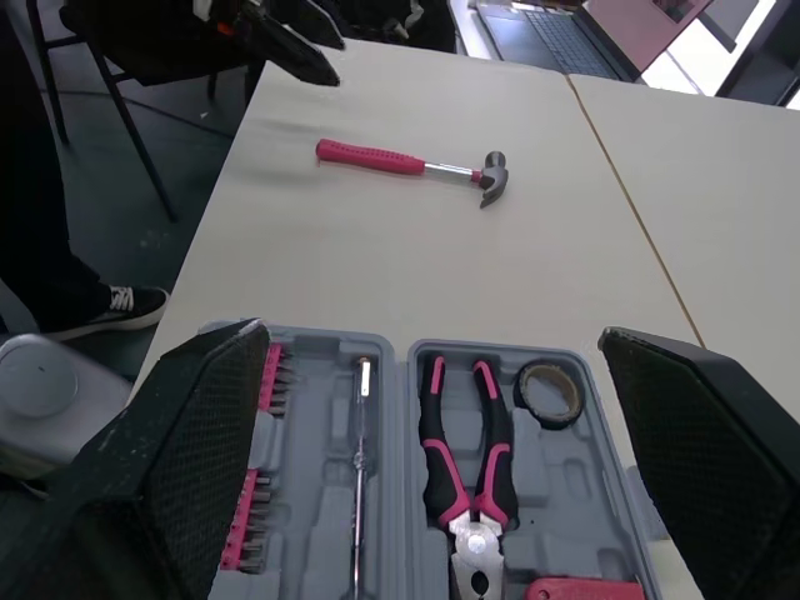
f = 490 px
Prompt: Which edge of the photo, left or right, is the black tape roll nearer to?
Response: right

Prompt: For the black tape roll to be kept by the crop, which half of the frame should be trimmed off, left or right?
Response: left

